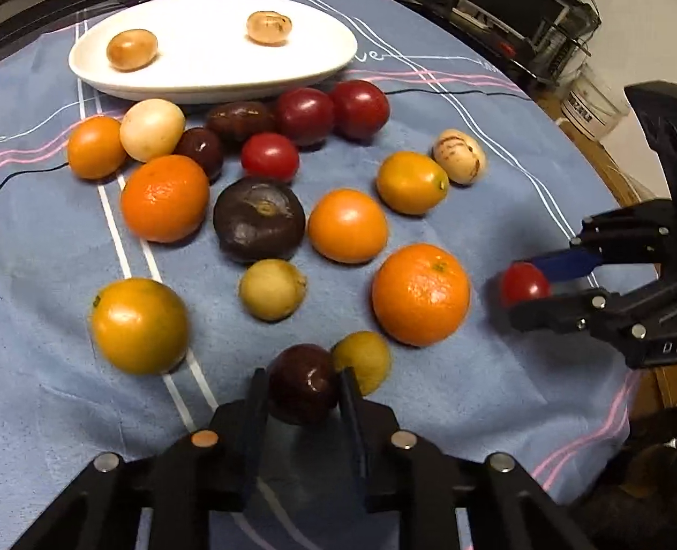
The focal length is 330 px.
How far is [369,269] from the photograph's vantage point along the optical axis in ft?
0.55

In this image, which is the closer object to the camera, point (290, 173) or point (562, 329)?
point (562, 329)

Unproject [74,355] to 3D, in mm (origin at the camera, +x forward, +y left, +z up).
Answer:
(106, 115, -34)

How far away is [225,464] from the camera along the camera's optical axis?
66 mm

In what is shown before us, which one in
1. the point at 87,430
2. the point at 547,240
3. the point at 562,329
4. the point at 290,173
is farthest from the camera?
the point at 547,240

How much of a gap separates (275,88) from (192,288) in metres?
0.14

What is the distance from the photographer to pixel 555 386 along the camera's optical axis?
16.4 cm

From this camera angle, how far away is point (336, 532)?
0.10m

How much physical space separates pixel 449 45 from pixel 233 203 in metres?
0.44

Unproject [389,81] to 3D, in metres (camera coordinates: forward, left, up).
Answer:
(0.269, -0.052, 0.182)

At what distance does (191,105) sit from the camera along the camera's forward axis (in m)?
0.19

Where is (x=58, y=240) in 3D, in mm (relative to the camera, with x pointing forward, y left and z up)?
(127, 147, 21)

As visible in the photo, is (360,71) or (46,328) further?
(360,71)

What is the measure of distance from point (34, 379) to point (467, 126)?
0.36 metres

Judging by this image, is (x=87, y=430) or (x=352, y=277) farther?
(x=352, y=277)

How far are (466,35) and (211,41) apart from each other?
98.2 cm

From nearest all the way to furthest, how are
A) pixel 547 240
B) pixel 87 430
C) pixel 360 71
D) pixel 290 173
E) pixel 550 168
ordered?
pixel 87 430 < pixel 290 173 < pixel 547 240 < pixel 360 71 < pixel 550 168

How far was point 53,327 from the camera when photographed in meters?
0.11

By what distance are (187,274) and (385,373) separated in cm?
9.9

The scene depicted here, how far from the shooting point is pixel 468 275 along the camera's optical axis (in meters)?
0.18

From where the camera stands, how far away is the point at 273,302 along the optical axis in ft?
0.42

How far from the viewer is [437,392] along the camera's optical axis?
0.14 m

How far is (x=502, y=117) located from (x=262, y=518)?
40.2cm
